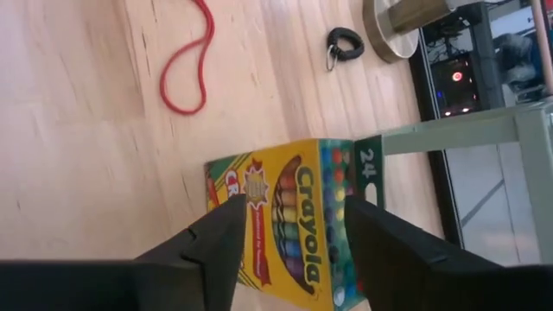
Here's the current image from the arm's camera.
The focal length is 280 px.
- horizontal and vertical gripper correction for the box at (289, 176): Left by 0.004 metres, then up by 0.004 metres.
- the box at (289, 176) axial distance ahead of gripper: 0.018 metres.
